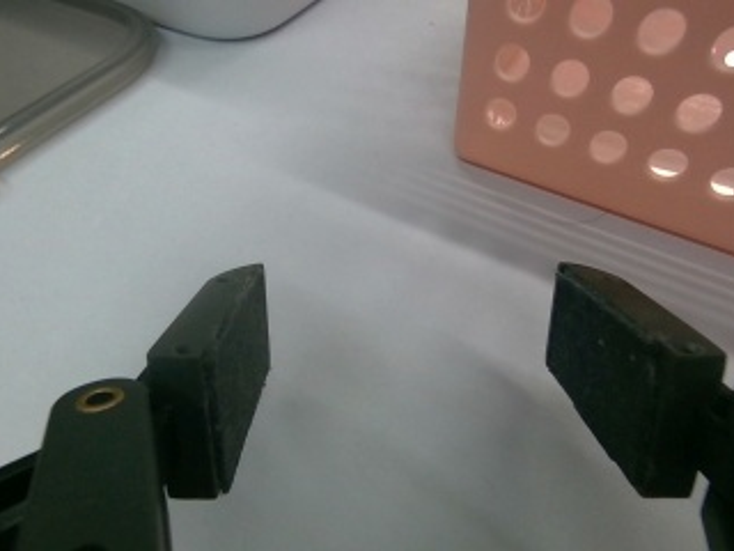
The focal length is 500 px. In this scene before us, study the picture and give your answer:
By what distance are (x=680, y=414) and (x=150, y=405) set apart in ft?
0.231

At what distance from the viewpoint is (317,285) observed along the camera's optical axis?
13.1cm

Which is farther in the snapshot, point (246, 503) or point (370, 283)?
point (370, 283)

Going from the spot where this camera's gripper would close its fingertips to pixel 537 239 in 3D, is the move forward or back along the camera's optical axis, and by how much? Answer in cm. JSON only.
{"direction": "forward", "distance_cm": 2.8}

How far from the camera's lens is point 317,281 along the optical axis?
0.132 metres

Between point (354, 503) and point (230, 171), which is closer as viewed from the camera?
point (354, 503)

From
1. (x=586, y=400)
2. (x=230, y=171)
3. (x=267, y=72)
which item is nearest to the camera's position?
(x=586, y=400)

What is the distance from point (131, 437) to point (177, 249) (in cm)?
9.1

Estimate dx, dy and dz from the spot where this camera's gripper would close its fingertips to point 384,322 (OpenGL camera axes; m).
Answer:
(-0.005, -0.005, -0.012)

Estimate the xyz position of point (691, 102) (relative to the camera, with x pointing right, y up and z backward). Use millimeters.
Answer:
(74, 39, -112)

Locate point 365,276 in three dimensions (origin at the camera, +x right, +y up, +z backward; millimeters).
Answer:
(0, 0, -133)

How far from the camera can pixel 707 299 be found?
0.127 m

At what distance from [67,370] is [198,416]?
70 mm

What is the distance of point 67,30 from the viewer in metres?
0.210

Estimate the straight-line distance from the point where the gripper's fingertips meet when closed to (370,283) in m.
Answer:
0.022

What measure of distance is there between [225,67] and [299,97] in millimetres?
38

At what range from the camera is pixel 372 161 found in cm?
16.1

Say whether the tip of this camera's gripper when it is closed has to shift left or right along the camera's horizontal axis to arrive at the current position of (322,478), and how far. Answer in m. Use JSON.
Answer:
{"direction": "left", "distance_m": 0.019}

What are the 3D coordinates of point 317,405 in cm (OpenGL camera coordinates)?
(-1.1, -2.9, -11.1)

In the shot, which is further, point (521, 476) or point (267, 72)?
point (267, 72)

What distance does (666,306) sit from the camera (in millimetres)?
126

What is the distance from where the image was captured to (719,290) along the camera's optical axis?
12.9cm

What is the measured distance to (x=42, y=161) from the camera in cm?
16.2

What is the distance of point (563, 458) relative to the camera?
4.05 inches

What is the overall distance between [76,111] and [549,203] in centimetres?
16.4

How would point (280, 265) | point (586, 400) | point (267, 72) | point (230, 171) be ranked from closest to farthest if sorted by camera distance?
point (586, 400), point (280, 265), point (230, 171), point (267, 72)

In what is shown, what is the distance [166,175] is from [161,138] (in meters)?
0.020
